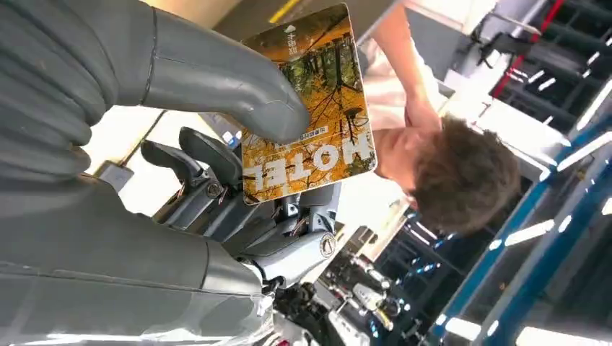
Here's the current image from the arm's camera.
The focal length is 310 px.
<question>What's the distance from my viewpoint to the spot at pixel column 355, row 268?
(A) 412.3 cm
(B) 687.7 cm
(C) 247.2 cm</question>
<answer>(A) 412.3 cm</answer>
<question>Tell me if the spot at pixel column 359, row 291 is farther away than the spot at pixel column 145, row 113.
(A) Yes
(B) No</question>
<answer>(A) Yes</answer>
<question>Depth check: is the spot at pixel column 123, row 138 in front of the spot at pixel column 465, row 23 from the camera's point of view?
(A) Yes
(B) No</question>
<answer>(A) Yes</answer>
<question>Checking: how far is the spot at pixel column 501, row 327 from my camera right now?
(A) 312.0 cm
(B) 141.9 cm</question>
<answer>(A) 312.0 cm</answer>
